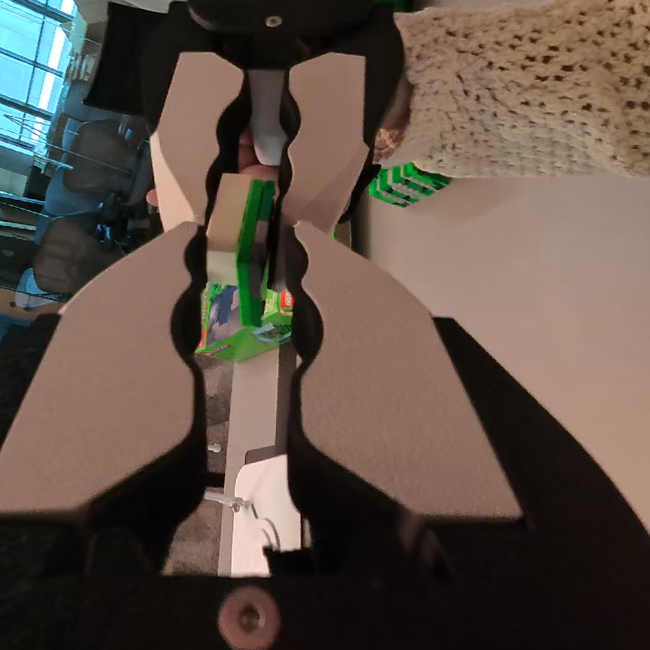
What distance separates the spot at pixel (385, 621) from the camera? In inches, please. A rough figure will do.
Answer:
approx. 2 in
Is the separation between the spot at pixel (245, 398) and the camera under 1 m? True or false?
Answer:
true
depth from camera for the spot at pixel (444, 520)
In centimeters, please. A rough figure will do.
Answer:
approx. 7 cm
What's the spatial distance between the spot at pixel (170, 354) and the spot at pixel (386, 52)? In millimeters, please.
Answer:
approx. 146 mm
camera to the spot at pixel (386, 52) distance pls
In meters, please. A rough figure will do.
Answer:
approx. 0.18 m
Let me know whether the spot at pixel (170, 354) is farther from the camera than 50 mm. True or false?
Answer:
true
